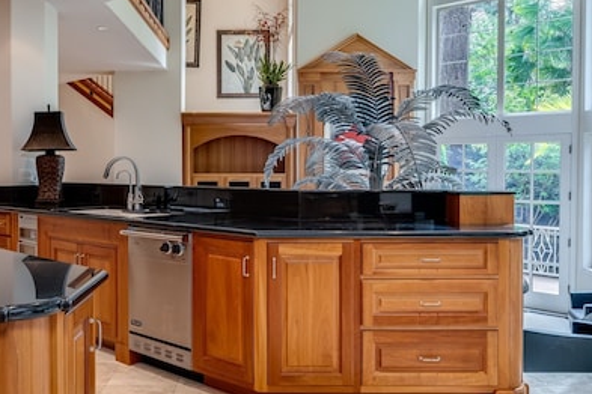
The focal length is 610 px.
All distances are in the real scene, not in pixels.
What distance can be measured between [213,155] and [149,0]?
7.03 ft

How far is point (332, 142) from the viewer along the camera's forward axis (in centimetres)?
395

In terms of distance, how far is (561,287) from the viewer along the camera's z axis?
685 centimetres

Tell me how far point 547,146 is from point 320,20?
2969mm

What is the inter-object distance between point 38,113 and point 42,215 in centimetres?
90

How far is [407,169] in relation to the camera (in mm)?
3852

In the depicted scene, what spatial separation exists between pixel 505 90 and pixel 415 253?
492 cm

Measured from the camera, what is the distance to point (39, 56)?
446 cm

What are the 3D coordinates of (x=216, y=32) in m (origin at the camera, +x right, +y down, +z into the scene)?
(-1.10, -2.27, 8.31)

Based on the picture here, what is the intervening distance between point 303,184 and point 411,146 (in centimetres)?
118

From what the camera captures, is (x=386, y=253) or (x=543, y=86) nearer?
(x=386, y=253)

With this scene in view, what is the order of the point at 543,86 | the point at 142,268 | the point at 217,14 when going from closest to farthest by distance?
the point at 142,268
the point at 543,86
the point at 217,14

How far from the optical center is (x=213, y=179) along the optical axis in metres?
7.70

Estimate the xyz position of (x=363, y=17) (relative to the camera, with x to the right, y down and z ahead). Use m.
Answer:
(0.81, -2.17, 7.38)

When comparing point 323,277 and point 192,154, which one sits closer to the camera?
point 323,277

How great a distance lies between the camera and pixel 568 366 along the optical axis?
199 inches

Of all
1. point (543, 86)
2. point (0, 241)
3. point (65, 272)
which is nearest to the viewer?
point (65, 272)

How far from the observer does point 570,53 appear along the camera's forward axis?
22.0 ft

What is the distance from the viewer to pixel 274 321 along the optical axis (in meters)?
2.88

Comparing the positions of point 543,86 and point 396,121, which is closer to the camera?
point 396,121

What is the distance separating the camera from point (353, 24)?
737cm

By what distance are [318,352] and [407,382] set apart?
43cm

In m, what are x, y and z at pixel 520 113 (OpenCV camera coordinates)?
(2.51, -0.94, 7.03)
